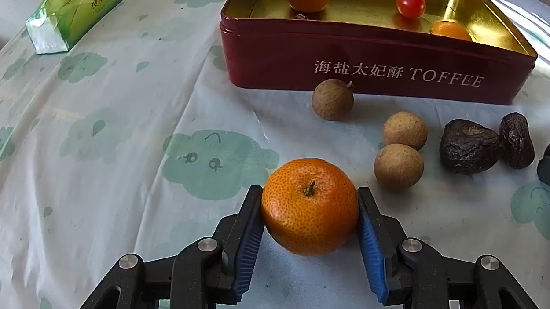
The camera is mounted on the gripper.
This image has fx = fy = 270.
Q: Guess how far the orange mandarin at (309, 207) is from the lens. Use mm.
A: 94
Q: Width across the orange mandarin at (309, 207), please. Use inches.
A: 1.5
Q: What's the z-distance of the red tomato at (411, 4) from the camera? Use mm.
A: 237
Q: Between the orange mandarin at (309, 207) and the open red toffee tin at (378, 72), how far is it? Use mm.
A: 102
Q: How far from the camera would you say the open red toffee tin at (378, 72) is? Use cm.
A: 16.3
